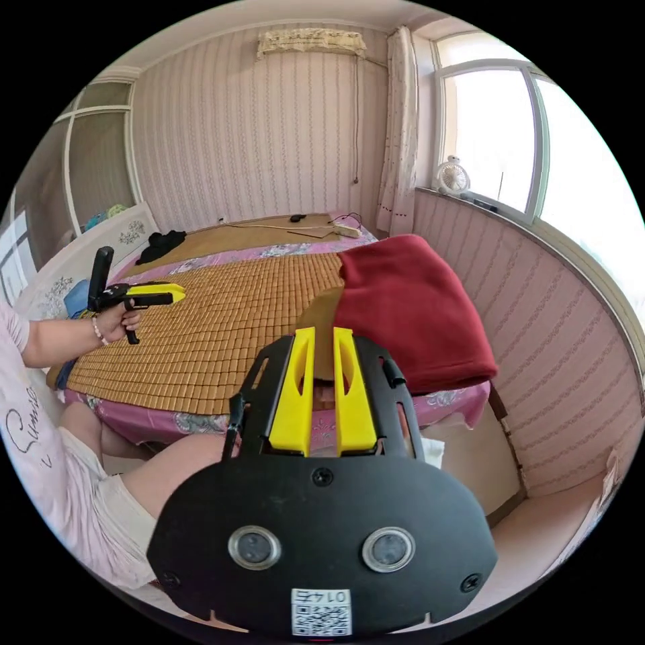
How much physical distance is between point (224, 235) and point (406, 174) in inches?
69.82

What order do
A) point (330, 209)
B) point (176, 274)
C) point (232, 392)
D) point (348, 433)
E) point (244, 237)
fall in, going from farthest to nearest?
point (330, 209) > point (244, 237) > point (176, 274) > point (232, 392) > point (348, 433)

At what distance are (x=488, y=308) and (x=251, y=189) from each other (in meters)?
2.36

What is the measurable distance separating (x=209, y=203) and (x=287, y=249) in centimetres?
143.6

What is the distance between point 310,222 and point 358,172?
0.90 m

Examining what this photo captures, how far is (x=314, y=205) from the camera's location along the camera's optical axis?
6.038 feet

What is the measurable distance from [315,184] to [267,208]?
0.59 meters

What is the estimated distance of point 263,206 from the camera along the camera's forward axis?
175.2 cm

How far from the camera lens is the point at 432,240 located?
139.8cm

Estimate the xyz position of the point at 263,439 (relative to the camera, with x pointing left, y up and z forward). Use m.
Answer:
(0.021, -0.039, 0.059)

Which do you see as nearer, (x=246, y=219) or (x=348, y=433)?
(x=348, y=433)

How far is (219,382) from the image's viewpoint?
0.47m

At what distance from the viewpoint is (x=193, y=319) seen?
648 millimetres

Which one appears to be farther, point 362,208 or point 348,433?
point 362,208

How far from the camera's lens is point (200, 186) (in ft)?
4.64

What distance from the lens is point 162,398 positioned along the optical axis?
0.41 metres

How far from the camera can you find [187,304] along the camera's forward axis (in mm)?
727

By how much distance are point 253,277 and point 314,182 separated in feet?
5.10

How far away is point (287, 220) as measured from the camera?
164.2cm

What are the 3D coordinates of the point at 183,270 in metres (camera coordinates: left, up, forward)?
(0.904, 0.379, 0.988)

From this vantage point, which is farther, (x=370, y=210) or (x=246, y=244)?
(x=370, y=210)

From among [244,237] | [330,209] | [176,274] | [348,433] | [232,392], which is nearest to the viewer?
[348,433]

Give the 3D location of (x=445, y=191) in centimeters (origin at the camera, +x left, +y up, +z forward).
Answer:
(-97.5, 109.9, 108.2)
